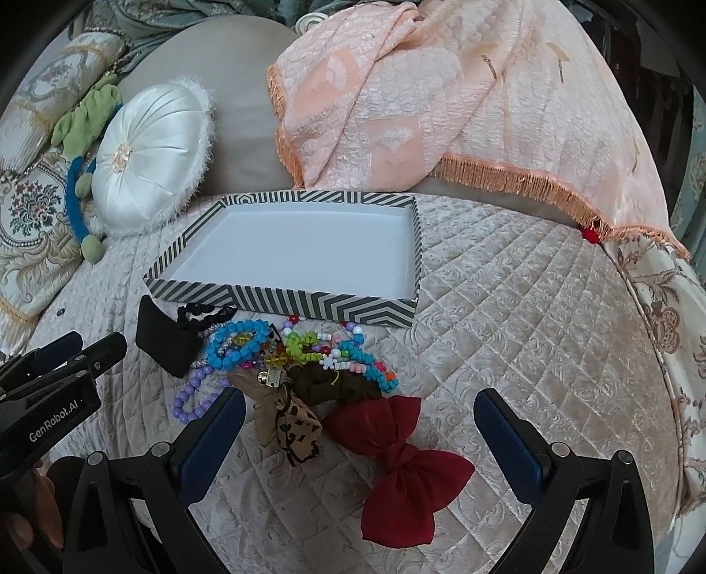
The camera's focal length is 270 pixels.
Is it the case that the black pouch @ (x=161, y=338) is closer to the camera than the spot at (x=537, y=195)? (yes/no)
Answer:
Yes
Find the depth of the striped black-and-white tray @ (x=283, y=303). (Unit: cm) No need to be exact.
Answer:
25 cm
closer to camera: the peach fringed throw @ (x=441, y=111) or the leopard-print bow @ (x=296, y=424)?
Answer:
The leopard-print bow
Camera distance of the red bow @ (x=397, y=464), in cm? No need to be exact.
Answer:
15 cm
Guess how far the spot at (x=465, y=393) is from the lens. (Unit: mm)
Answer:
209 mm
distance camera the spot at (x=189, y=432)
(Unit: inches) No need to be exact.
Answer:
3 in
